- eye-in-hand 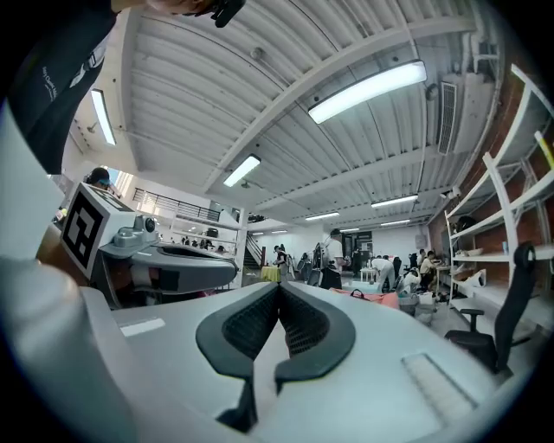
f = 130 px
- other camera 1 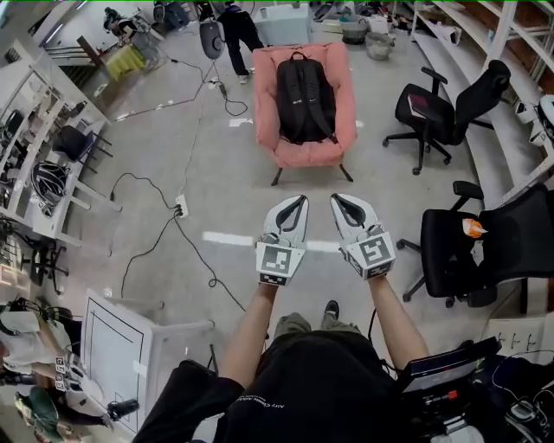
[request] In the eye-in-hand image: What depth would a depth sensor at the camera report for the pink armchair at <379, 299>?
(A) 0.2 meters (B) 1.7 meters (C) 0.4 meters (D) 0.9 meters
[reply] (D)
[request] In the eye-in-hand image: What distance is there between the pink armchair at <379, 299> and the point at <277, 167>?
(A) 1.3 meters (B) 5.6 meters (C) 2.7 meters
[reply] (C)
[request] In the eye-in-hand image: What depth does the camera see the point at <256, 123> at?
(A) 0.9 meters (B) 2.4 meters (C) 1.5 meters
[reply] (C)
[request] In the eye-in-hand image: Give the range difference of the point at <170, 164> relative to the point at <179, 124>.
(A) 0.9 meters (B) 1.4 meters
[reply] (A)
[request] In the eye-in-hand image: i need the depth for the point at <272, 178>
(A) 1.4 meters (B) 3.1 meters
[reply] (B)
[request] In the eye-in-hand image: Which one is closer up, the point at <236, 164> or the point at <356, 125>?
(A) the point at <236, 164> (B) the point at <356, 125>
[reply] (B)
